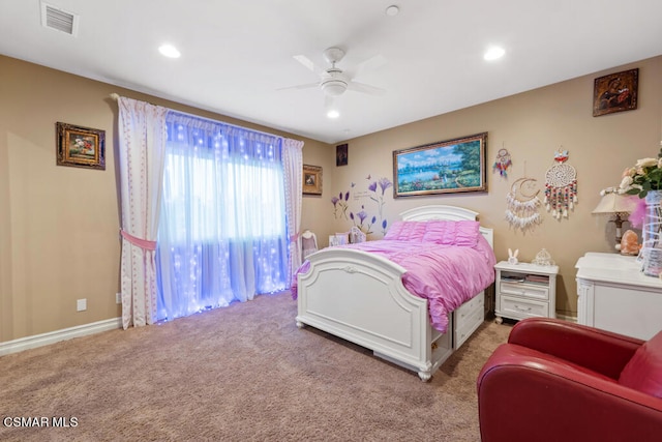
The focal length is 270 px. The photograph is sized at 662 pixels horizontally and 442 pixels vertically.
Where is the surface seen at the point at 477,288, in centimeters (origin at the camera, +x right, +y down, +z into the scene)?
(138, 63, 253)

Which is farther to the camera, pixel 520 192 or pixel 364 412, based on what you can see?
pixel 520 192

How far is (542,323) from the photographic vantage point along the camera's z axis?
1.40 meters

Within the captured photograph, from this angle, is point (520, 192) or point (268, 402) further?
point (520, 192)

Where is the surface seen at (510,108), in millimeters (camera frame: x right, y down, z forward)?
(2116, -1330, 3172)

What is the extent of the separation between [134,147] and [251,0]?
2031mm

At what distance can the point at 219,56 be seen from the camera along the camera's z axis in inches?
92.0

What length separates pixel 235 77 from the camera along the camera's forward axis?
2.69 meters

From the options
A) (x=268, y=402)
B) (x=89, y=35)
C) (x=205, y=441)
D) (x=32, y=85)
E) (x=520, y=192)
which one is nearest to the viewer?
(x=205, y=441)

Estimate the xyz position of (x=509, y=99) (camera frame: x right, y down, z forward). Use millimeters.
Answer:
(2109, -1431, 3180)

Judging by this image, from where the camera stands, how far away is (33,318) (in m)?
2.43

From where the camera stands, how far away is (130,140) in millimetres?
2820

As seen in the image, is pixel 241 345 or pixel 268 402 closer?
pixel 268 402

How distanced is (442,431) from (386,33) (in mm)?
2647

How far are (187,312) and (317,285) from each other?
1722mm

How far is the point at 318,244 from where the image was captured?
4949 millimetres

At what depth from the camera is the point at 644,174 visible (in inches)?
59.9

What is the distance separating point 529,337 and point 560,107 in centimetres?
272

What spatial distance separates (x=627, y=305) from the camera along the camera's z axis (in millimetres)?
1343

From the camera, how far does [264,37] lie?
210cm

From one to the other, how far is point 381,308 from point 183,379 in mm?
1552

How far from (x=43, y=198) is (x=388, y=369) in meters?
3.40

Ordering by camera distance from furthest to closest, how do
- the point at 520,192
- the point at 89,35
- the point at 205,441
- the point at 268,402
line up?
the point at 520,192 → the point at 89,35 → the point at 268,402 → the point at 205,441
